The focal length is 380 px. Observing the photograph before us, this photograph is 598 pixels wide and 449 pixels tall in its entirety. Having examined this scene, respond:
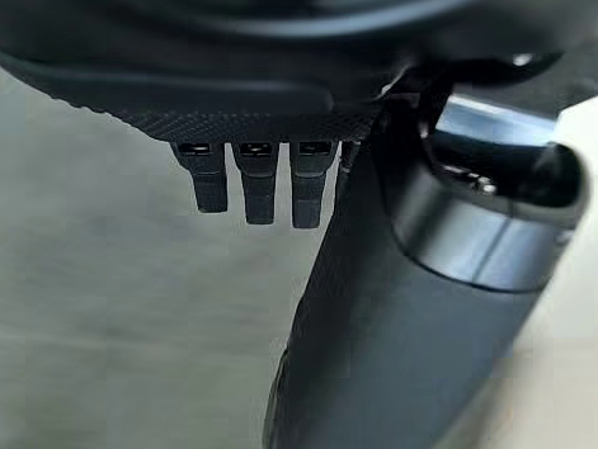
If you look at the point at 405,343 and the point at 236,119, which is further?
the point at 236,119

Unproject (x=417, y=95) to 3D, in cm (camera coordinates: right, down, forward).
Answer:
(1.9, -2.0, 6.0)

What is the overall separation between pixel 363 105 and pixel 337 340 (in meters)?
0.042

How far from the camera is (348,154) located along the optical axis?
0.418ft

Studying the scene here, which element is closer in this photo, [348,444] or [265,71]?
[265,71]

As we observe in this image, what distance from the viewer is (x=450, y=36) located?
4.8 cm

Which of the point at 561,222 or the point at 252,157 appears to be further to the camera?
the point at 252,157

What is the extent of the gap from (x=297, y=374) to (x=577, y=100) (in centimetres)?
6.9

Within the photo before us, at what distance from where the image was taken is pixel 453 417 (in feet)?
0.236

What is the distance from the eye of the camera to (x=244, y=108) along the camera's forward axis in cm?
6.3

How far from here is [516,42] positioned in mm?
49

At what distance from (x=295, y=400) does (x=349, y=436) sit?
0.042ft

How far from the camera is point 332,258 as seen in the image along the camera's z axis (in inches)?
2.68

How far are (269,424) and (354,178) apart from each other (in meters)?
0.066

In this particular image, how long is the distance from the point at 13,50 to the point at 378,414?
0.279 ft

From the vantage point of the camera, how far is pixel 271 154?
0.126 m

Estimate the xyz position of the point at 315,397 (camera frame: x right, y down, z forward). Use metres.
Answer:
(0.003, 0.034, 0.077)

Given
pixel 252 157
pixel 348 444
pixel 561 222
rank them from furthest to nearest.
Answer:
pixel 252 157 > pixel 348 444 > pixel 561 222

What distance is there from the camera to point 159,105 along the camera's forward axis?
0.210 feet

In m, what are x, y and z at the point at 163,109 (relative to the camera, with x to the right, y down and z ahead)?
(-0.024, -0.020, 0.065)

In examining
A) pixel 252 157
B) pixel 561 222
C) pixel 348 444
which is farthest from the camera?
pixel 252 157

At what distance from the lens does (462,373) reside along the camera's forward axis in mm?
65
